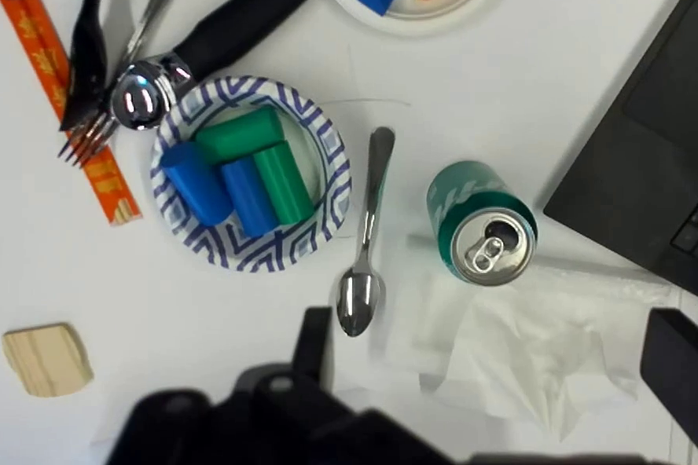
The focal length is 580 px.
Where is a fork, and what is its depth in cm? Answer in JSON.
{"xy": [89, 138], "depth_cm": 45.6}
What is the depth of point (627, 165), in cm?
46.7
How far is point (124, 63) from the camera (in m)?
0.433
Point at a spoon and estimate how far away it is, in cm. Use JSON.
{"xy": [361, 286], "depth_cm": 49.7}
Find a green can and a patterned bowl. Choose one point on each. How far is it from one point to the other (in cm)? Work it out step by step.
Green can: pixel (484, 223), depth ~ 35.4 cm
Patterned bowl: pixel (218, 243), depth ~ 45.8 cm
Gap across the image ~ 19.2 cm
Depth gap = 45.8 - 35.4 = 10.4 cm
Total distance = sqrt(gap across the image**2 + depth gap**2) = sqrt(19.2**2 + 10.4**2) = 21.8 cm
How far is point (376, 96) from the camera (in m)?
0.449
